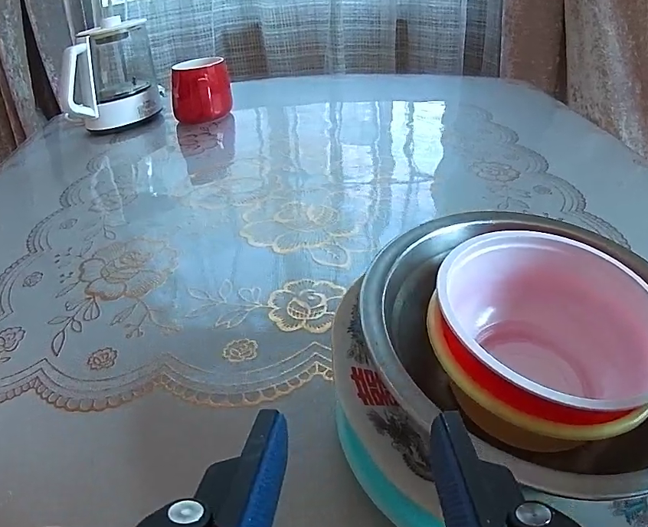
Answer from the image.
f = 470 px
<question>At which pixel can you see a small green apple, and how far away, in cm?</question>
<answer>This image doesn't seem to have a small green apple in it.</answer>
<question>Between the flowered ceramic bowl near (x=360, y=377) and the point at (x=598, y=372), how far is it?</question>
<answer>About 12.1 centimetres apart.</answer>
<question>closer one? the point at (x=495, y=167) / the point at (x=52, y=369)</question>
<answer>the point at (x=52, y=369)</answer>
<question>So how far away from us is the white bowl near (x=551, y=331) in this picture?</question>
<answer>Close to 22.6 centimetres.</answer>
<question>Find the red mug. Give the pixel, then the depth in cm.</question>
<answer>(x=201, y=91), 61.5 centimetres</answer>
